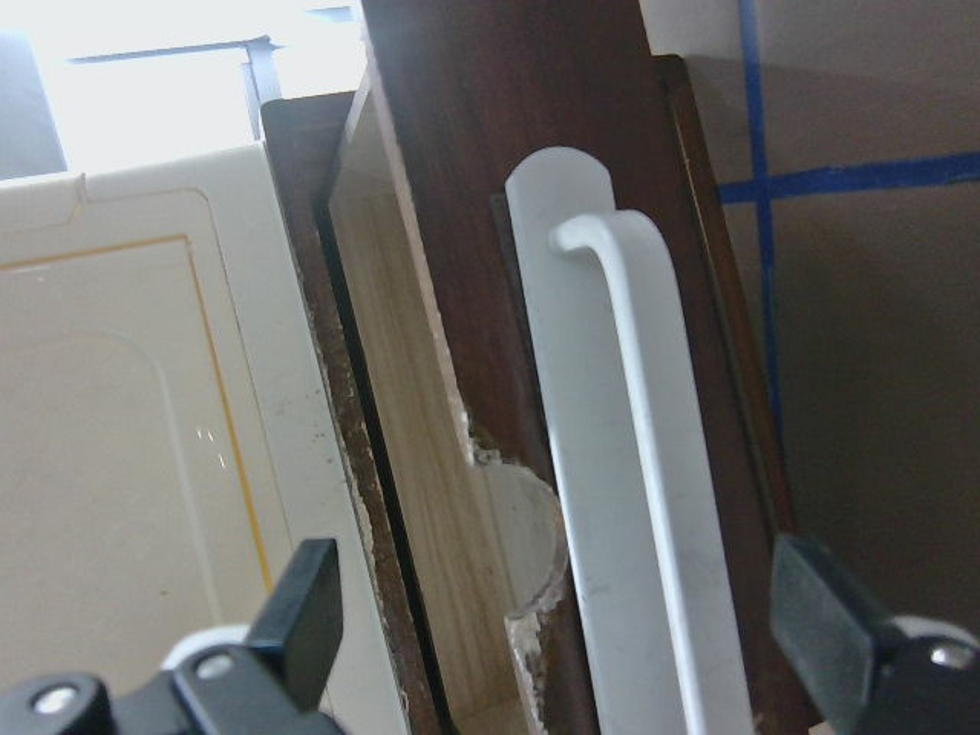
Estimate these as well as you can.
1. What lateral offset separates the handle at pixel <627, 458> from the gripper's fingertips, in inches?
0.6 in to the right
